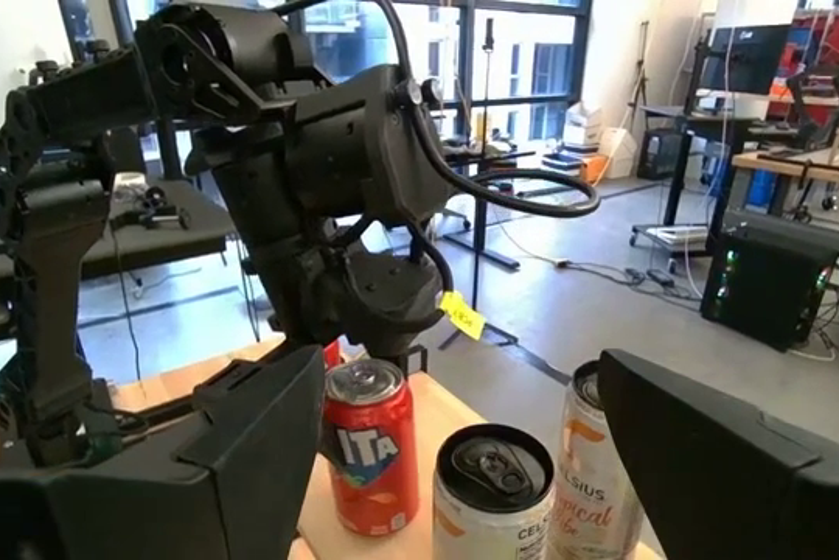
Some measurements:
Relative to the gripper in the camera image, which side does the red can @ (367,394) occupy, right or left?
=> left
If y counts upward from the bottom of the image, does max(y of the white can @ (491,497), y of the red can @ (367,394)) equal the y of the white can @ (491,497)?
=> no
